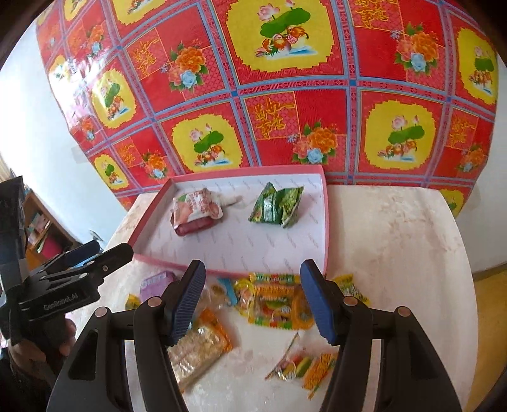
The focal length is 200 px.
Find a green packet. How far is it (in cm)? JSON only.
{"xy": [275, 206], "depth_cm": 24.1}
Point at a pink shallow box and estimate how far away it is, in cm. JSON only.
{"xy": [238, 246], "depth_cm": 24.9}
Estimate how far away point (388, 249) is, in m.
0.19
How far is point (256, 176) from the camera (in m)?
0.31
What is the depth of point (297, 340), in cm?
15.6
